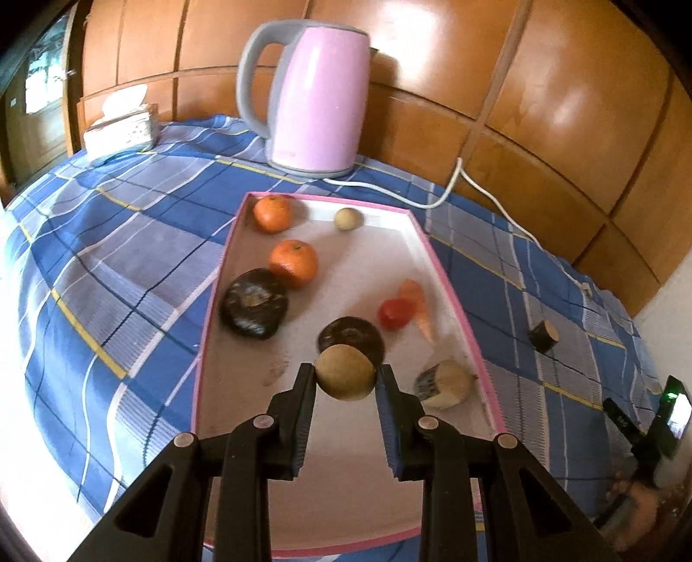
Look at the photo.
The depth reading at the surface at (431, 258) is 248 mm.
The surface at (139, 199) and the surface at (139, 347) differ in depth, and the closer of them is the surface at (139, 347).
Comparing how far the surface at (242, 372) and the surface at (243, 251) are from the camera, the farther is the surface at (243, 251).
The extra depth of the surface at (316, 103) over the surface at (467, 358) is 89 mm.
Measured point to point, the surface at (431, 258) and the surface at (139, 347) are 267 mm apart.
